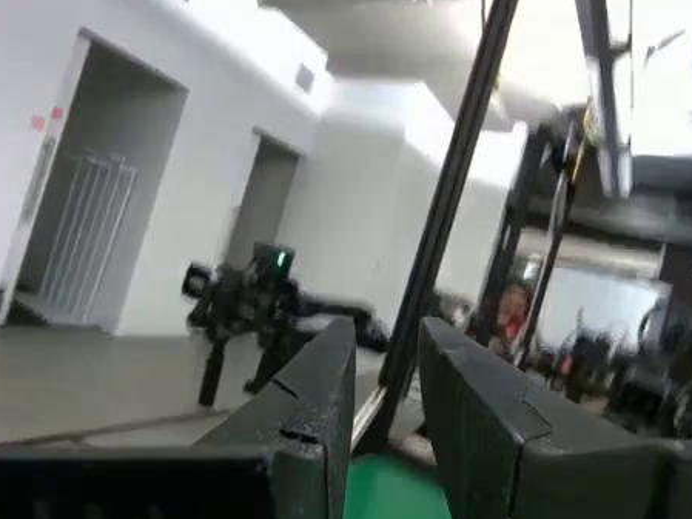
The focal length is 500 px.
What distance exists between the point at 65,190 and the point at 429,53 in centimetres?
292.4

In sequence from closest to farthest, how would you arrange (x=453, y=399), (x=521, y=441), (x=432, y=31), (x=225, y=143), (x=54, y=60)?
(x=521, y=441) < (x=453, y=399) < (x=54, y=60) < (x=432, y=31) < (x=225, y=143)

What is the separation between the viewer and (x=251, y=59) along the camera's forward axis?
13.246 ft

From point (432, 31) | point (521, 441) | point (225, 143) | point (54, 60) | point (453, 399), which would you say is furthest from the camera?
point (225, 143)

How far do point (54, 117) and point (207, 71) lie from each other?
1163 mm

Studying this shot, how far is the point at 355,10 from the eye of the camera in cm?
353.1

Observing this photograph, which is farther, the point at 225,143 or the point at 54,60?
the point at 225,143

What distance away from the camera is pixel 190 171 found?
381.9 cm

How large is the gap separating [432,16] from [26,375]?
10.926 feet

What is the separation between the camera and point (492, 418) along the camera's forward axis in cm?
7.0

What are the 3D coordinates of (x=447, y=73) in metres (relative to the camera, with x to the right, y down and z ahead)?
(0.846, -1.550, 4.160)

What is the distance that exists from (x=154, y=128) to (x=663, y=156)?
3677mm

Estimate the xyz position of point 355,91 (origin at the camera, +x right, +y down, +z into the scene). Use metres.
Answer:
(0.084, -1.525, 4.558)

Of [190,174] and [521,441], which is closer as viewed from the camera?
[521,441]

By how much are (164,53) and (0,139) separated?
1206mm

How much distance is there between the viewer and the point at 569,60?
11.386ft

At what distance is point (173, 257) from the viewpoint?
12.672 feet

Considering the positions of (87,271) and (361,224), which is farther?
(361,224)

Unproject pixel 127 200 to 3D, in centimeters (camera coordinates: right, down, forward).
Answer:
(-159.4, -42.6, 365.2)

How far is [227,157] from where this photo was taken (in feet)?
13.296

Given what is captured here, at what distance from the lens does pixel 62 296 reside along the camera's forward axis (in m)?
3.643

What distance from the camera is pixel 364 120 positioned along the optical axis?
14.704 feet

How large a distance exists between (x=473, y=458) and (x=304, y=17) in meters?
4.126
